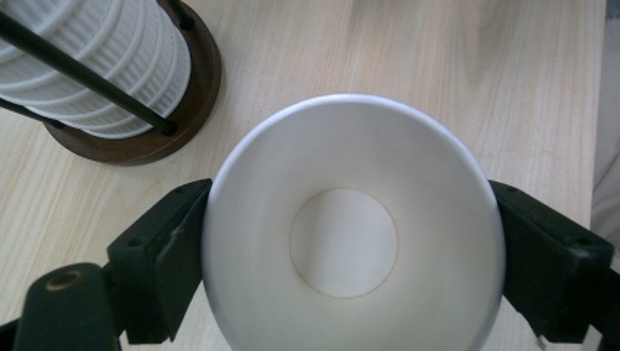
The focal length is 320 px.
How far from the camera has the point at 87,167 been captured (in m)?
0.18

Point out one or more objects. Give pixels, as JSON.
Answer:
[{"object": "paper cup", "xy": [354, 234]}]

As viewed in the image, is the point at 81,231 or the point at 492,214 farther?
the point at 81,231

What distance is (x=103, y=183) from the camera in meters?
0.18

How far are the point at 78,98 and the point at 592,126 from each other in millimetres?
261

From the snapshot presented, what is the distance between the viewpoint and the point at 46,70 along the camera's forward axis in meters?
0.11

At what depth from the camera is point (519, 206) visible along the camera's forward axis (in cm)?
7.5

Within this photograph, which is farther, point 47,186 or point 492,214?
point 47,186

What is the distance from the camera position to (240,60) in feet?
0.63

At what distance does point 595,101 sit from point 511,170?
0.218 ft

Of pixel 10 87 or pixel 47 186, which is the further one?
pixel 47 186

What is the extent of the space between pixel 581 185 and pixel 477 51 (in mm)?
95

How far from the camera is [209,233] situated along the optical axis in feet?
0.27

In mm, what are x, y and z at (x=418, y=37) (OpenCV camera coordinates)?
(66, -84, 193)

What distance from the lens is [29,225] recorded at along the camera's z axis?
7.03 inches

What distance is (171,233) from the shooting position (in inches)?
2.77

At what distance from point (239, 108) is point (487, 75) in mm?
149

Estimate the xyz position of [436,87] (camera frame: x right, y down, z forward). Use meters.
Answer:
(0.074, -0.052, 0.186)
